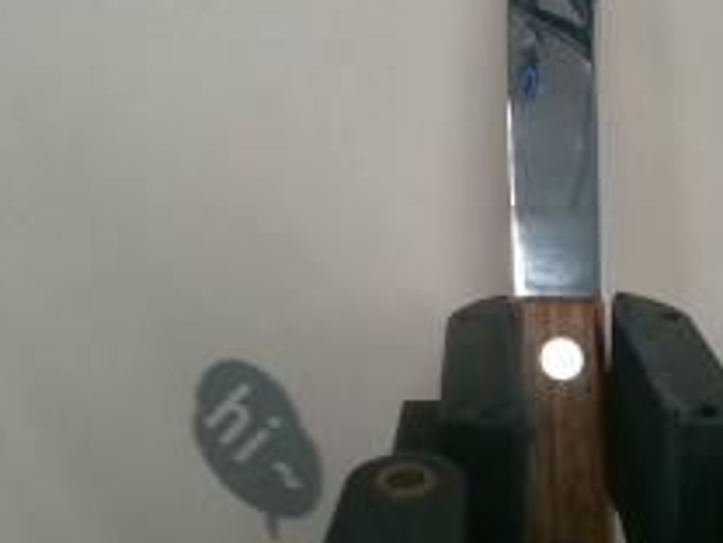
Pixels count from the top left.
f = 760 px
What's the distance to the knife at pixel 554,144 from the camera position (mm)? 97 mm
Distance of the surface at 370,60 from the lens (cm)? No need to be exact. 15 cm
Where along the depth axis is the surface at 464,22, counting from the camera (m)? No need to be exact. 0.15 m
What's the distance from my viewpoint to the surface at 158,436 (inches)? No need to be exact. 6 in
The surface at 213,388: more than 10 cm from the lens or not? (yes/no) Yes
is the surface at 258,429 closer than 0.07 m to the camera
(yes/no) No
